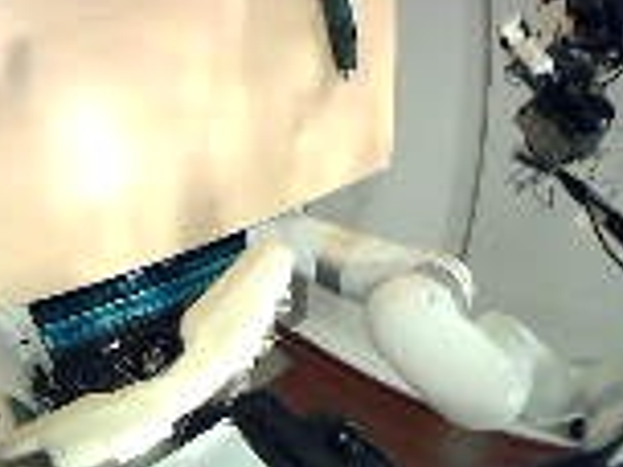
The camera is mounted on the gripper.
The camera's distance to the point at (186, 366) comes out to 9 inches.
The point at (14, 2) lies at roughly 5 inches from the camera.
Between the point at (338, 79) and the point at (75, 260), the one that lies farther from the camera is the point at (338, 79).
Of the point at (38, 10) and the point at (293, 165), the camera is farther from the point at (293, 165).
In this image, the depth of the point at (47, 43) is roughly 7 inches.
